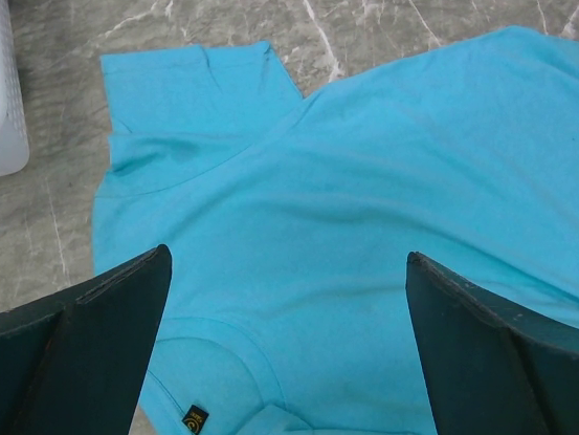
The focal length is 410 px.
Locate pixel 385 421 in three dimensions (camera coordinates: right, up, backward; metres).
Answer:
(0.075, -0.160, -0.318)

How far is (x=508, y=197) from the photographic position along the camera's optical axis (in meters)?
0.371

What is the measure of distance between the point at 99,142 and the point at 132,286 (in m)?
0.301

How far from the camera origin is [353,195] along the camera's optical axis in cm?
36.7

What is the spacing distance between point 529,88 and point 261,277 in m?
0.329

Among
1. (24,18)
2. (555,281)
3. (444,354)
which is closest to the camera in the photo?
(444,354)

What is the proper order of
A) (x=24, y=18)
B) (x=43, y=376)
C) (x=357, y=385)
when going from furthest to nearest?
(x=24, y=18) → (x=357, y=385) → (x=43, y=376)

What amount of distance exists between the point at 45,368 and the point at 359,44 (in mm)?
409

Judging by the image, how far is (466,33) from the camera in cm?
42.2

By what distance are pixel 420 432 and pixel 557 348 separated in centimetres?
29.8

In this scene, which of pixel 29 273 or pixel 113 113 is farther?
pixel 113 113

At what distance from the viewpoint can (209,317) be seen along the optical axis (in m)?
0.336

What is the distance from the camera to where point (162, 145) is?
1.228ft

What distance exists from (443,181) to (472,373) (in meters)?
0.309

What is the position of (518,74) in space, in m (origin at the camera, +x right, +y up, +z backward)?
(0.237, 0.147, -0.409)

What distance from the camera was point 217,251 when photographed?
35.0 cm

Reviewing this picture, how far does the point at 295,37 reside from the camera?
1.355 feet

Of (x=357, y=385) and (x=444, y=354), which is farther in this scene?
(x=357, y=385)

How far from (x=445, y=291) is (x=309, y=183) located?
0.879 ft

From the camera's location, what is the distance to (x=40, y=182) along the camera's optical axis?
1.194 feet

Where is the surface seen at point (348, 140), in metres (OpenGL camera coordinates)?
(0.055, 0.072, -0.382)

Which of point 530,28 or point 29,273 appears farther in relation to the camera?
point 530,28

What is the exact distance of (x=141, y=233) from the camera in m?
0.352
